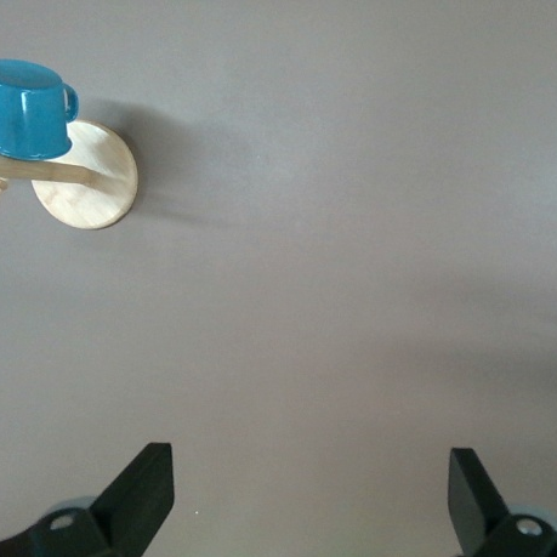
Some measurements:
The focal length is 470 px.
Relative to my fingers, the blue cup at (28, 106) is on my left.
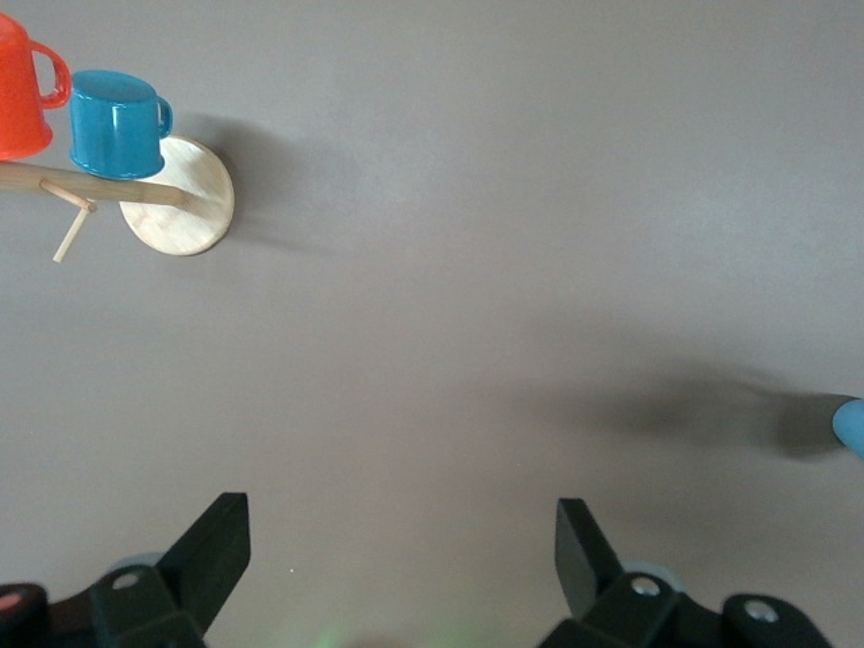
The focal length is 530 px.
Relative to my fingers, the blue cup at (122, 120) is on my left.
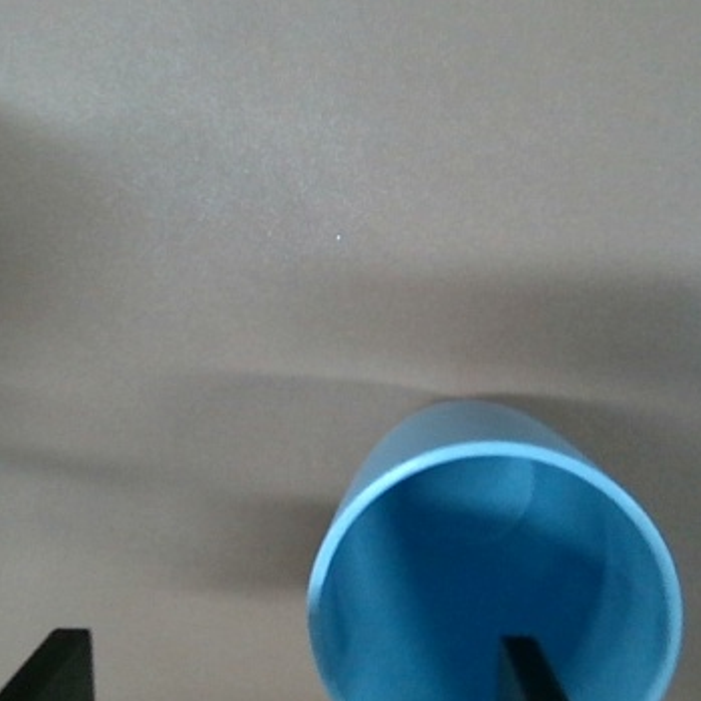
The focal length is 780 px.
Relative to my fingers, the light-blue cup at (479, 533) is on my right.
